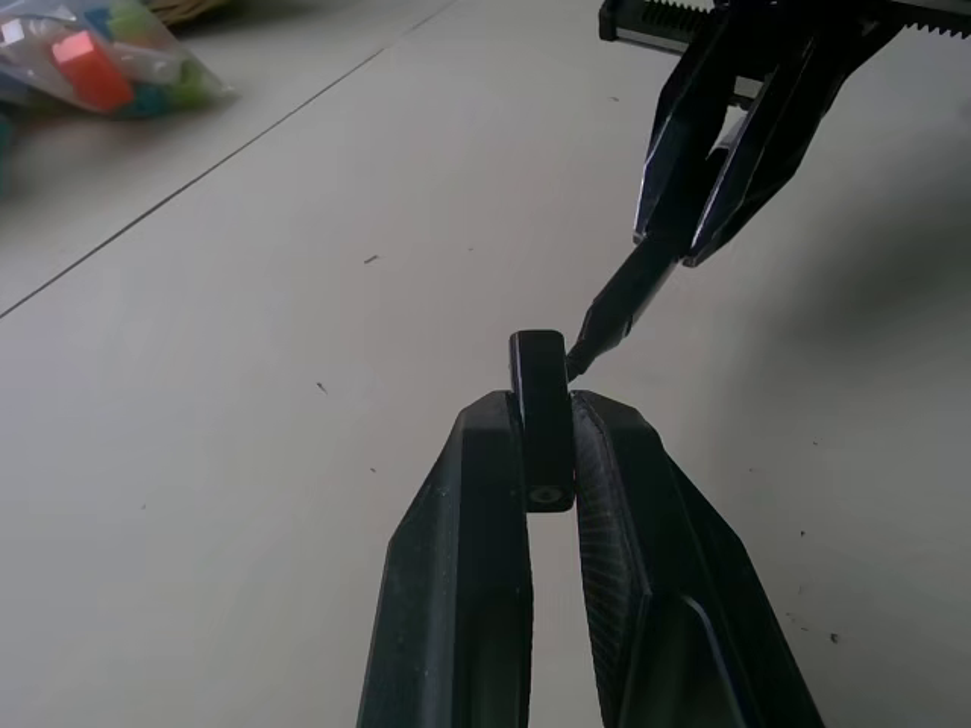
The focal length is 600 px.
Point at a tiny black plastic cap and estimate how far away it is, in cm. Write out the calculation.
Position in the image: (539, 417)
Edge pixels: (534, 331), (555, 511)
Span in the image = √((555 - 534)² + (511 - 331)²) = 181 px
Real span ≈ 3.1 cm
Depth = focal length · real span / span in the image = 600 · 3.1 / 181 = 10.3 cm
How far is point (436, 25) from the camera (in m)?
0.408
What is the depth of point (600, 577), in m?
0.074
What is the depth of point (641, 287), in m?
0.136
